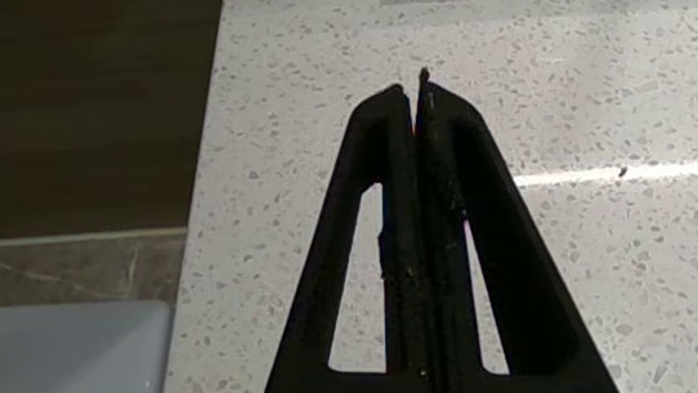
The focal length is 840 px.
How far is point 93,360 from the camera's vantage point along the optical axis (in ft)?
1.992

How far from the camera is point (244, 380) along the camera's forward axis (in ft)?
1.082

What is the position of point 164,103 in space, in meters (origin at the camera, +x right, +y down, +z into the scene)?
(-0.130, -0.065, 0.579)

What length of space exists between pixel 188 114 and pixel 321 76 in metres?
0.198

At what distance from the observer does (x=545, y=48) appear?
414 millimetres

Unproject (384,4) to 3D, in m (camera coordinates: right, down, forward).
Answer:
(0.019, -0.104, 0.447)

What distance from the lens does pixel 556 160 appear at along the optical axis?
0.374 metres

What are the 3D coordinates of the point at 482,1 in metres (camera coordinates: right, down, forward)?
(0.071, -0.104, 0.438)

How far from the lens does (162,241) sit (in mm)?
697

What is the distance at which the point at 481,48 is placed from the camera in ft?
1.375

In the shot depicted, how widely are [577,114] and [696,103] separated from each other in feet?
0.178

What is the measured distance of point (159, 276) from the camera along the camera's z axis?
680 millimetres

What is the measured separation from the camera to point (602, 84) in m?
0.395

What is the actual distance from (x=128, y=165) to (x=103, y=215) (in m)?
0.067

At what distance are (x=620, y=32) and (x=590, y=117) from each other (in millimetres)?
59

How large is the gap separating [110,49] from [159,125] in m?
0.076

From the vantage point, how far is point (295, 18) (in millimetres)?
451

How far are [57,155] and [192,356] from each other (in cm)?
33.8
